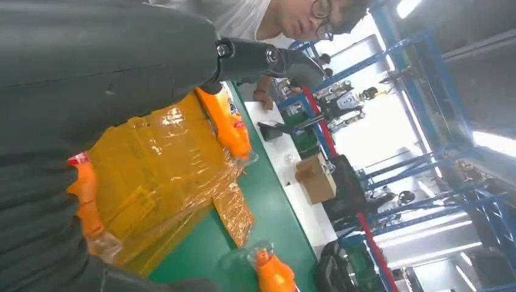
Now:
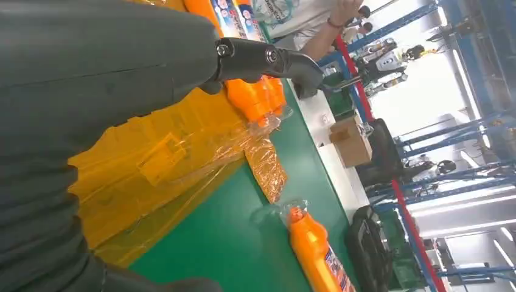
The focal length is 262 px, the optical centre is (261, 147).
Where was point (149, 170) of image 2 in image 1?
[118, 224]
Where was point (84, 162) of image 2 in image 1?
hidden
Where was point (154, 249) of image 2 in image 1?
out of view
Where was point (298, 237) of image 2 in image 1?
[266, 280]
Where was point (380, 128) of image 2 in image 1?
[343, 164]
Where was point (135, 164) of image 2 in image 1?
[105, 220]
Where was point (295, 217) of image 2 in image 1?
[262, 260]
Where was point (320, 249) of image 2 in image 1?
[287, 290]
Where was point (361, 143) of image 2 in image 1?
[325, 180]
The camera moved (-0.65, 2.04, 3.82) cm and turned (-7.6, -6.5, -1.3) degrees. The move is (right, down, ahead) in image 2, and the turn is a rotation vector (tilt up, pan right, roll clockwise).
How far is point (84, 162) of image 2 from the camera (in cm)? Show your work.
Same point in image 1: hidden, so can't triangulate
Depth by eye ≈ 23.7 cm
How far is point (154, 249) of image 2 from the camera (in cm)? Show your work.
Same point in image 1: out of view, so can't triangulate
Depth by eye ≈ 27.2 cm
